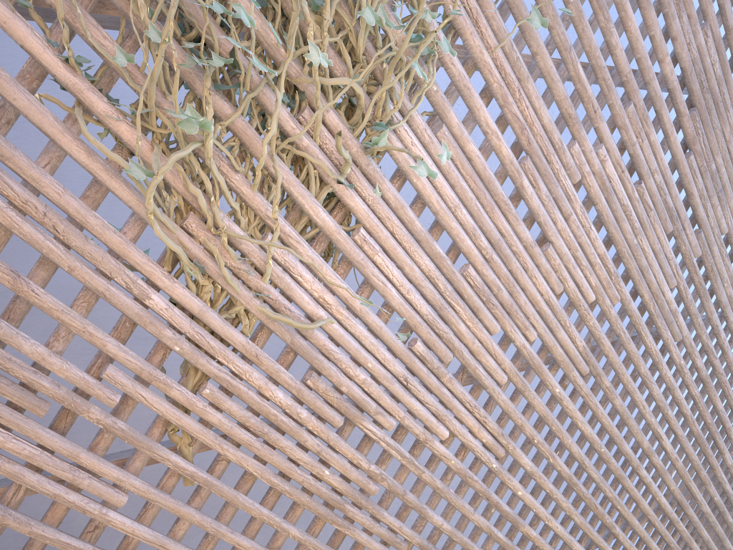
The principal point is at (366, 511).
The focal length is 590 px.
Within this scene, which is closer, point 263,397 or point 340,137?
point 340,137

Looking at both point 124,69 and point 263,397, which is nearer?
point 124,69

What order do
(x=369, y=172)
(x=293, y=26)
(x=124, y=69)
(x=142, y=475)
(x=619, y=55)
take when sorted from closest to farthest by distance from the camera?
1. (x=124, y=69)
2. (x=293, y=26)
3. (x=369, y=172)
4. (x=619, y=55)
5. (x=142, y=475)

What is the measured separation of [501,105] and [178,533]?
127 cm

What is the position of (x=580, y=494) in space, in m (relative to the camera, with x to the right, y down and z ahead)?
(0.74, -0.06, 2.04)

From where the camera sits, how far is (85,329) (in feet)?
3.38

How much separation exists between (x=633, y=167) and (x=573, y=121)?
389 mm

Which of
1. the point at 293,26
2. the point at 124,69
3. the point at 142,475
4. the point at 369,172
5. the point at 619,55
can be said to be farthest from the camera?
the point at 142,475

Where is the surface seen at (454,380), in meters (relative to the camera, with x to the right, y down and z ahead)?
(0.23, -0.35, 1.56)

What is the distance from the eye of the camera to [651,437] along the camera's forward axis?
2.33 meters

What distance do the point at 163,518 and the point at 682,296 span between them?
7.43 feet

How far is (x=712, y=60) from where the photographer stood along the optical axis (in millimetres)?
1796

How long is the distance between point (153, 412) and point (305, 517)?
906 mm

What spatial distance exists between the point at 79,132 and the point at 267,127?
34 cm

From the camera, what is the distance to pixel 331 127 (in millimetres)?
1186

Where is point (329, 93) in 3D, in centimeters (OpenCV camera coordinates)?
(-7, -82, 115)

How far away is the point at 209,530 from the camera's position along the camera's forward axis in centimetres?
128

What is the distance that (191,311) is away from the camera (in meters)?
1.13

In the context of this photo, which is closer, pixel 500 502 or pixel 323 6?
pixel 323 6

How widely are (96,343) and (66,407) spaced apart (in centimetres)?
13

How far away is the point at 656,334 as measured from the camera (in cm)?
215

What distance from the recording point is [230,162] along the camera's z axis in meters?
1.09

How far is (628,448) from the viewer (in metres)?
2.12
